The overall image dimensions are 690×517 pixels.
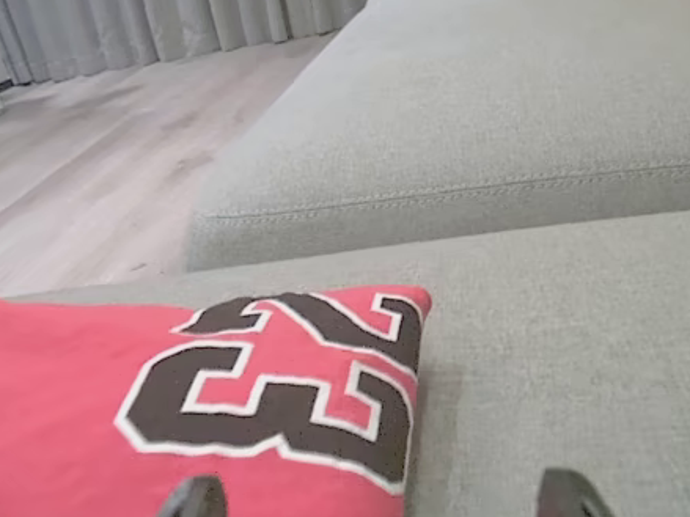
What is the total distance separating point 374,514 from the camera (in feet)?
0.554

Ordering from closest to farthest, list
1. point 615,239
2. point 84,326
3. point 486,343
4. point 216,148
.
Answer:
point 84,326 → point 486,343 → point 615,239 → point 216,148

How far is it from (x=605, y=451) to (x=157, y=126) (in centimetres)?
253.1

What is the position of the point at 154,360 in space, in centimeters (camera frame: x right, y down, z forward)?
(-5.2, 2.8, 21.3)

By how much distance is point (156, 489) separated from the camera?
173 mm

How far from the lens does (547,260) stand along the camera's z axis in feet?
1.134

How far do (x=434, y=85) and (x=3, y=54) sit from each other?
3789 mm

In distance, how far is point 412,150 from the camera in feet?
2.061

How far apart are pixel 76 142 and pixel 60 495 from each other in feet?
8.652

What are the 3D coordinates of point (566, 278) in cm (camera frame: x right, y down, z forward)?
(9.0, 0.8, 31.9)

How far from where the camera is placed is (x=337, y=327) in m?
0.226

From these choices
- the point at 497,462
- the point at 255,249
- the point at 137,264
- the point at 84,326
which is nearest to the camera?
the point at 497,462

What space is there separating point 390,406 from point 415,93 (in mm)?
552

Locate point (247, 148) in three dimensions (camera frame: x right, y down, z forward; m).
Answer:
(-0.086, -0.094, 0.731)

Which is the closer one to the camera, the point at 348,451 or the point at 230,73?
the point at 348,451

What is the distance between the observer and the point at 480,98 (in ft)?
2.224

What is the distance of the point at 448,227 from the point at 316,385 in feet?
1.308

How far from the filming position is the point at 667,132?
574mm

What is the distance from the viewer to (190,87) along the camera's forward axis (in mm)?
3122

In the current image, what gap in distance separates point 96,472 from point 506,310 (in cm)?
17.0

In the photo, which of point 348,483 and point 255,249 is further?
point 255,249

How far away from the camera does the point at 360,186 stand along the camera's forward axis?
0.611m

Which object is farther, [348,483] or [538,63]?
[538,63]
